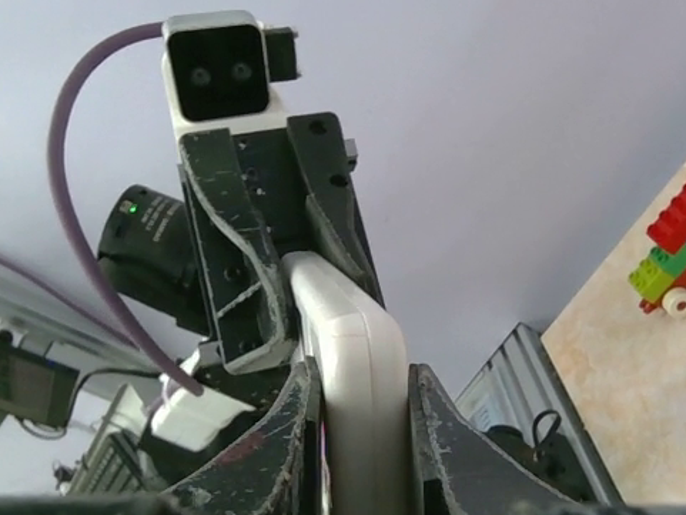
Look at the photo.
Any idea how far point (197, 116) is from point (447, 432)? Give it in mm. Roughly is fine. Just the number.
226
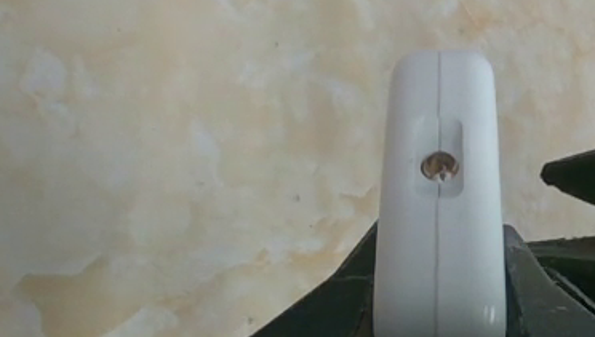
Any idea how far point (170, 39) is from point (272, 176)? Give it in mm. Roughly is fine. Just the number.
73
